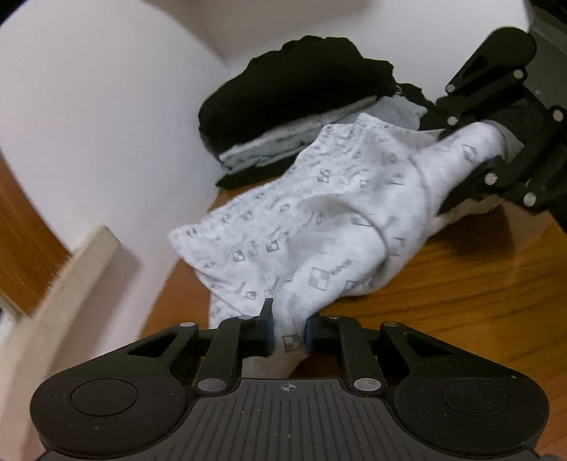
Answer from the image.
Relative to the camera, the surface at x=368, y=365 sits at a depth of 7 cm.
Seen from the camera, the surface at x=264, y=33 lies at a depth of 50 cm.
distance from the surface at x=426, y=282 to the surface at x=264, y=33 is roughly 65 cm
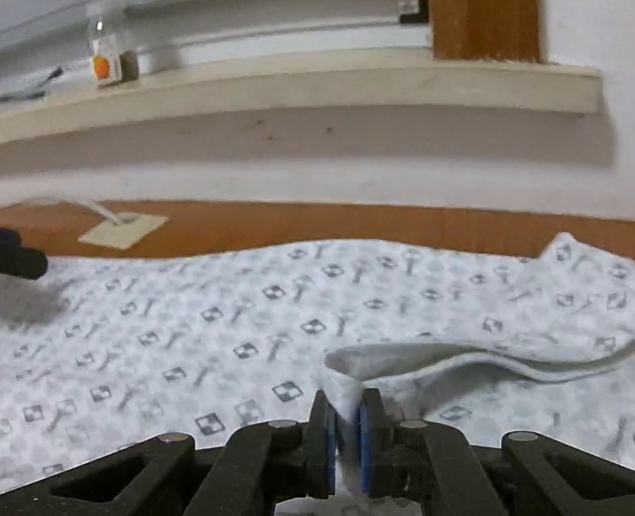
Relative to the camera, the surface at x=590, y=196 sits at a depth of 32 cm.
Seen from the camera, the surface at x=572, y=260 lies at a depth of 24 cm.
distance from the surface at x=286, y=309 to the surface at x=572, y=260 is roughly 15 cm
